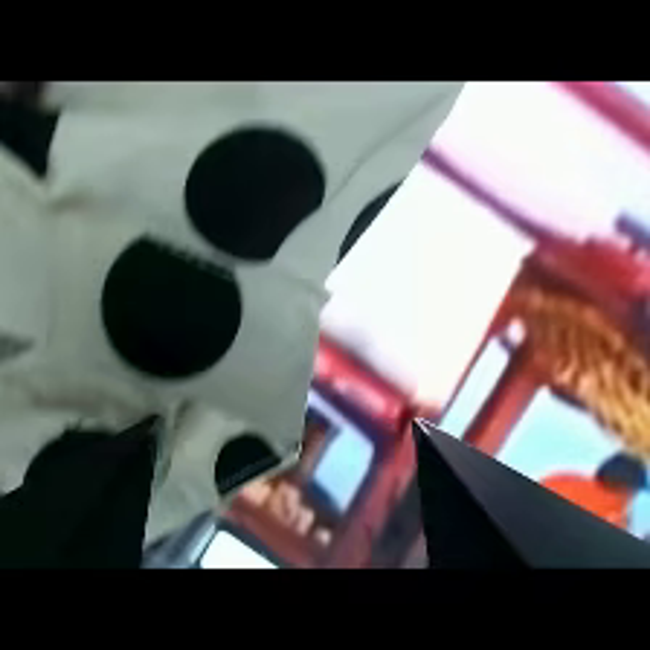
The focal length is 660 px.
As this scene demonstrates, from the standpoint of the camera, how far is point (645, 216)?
0.473 feet
